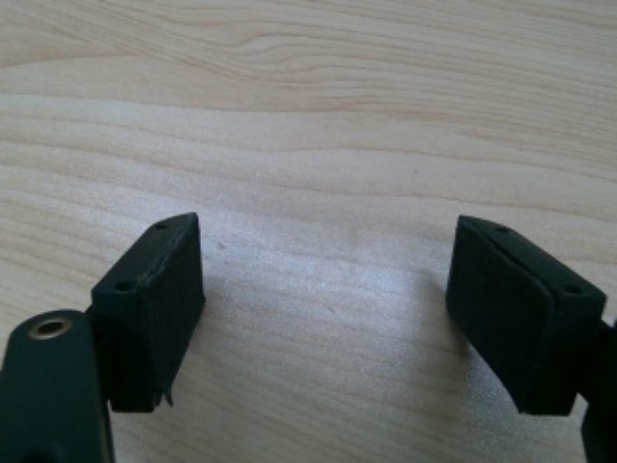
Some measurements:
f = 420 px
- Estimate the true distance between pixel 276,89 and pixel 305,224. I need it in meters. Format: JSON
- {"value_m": 0.053}
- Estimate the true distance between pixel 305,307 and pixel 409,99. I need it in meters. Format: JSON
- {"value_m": 0.081}
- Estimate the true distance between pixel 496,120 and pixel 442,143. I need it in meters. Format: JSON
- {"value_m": 0.022}
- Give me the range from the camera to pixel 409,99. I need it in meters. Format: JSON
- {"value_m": 0.141}
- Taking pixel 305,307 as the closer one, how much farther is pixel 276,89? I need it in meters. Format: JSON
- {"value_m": 0.036}
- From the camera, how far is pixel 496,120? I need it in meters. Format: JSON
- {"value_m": 0.138}
